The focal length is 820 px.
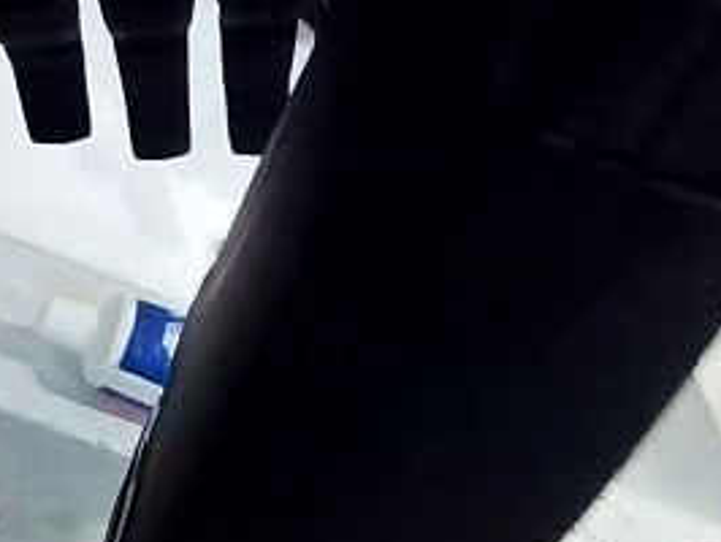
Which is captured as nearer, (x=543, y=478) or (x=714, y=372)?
(x=543, y=478)

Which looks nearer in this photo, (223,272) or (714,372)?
(223,272)

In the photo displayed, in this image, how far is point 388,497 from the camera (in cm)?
6.6

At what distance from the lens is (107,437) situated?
28.3 cm

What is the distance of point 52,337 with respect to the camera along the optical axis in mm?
299

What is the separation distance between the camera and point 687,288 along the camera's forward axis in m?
0.06

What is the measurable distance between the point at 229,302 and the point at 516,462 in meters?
0.03

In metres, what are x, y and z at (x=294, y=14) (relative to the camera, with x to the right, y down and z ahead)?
(-0.010, -0.039, 0.124)

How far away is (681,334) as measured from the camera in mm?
60

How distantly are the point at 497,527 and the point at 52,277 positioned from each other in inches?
11.30

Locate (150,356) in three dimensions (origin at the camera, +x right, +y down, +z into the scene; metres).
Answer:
(-0.075, 0.031, 0.291)

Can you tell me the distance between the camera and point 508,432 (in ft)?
0.20

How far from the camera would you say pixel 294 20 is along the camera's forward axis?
0.12 metres

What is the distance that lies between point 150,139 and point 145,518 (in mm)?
90

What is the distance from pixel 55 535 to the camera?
0.871 ft
